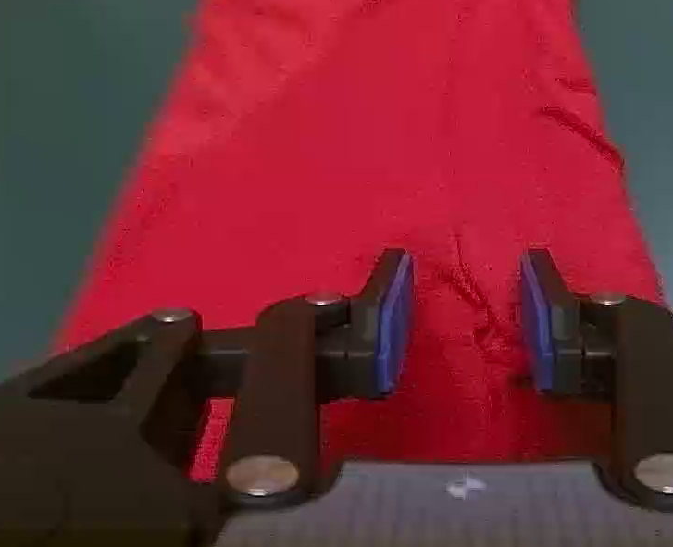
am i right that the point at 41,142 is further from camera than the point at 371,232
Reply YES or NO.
YES
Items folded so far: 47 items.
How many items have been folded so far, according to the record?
According to the record, 47 items have been folded so far.
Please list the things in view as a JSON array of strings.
["red fabric item", "black gripper with blue pads", "dark teal surface"]
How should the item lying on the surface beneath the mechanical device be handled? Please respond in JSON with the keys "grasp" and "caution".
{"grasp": "Pinch a raised fold or an edge of the fabric gently between the jaws.", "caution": "Lift slowly and avoid pulling sharply, so that the fabric does not snag or tear."}
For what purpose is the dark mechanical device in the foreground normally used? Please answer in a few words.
Grasping and holding objects.
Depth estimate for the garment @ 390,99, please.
Roughly 23.8cm.
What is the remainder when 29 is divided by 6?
The remainder when 29 is divided by 6 is 5.
